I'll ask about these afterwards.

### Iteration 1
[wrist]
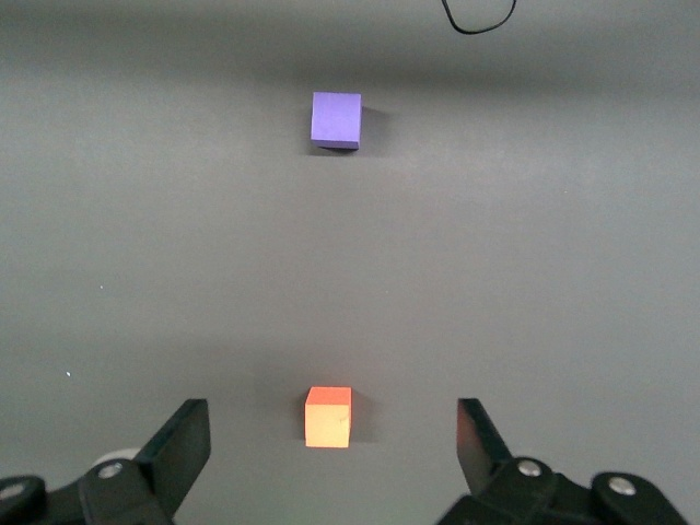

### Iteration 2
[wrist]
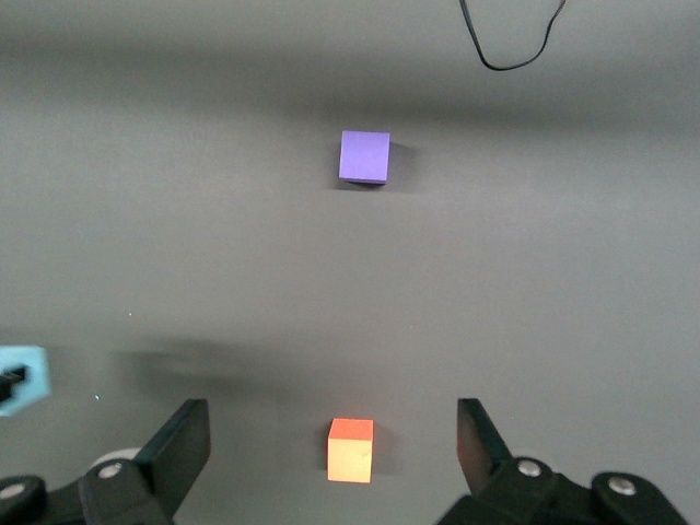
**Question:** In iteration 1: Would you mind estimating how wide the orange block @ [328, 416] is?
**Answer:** 2.5 inches

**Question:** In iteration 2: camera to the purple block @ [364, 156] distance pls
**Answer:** 21.0 inches

